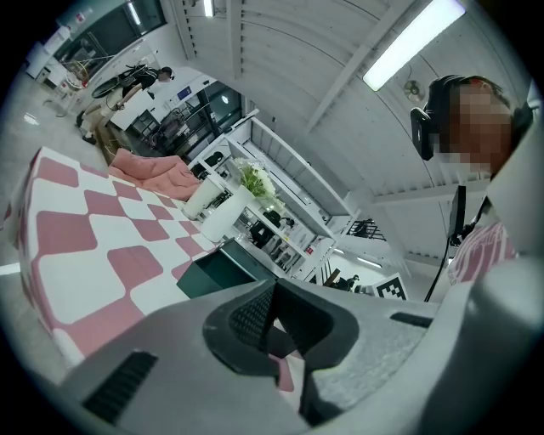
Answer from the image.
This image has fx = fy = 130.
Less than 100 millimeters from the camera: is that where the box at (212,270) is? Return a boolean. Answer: false
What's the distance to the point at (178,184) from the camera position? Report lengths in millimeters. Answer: 1109 millimeters
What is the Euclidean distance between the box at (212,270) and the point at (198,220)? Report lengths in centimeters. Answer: 31 centimeters
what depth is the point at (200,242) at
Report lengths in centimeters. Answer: 37 centimeters
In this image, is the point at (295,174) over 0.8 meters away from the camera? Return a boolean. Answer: true
